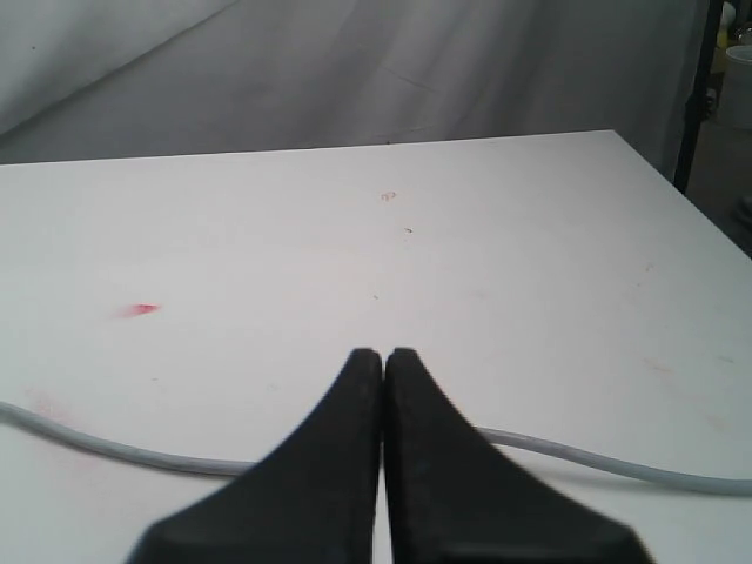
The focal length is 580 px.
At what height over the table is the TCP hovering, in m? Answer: 0.173
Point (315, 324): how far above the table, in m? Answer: 0.000
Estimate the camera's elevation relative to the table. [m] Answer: 0.268
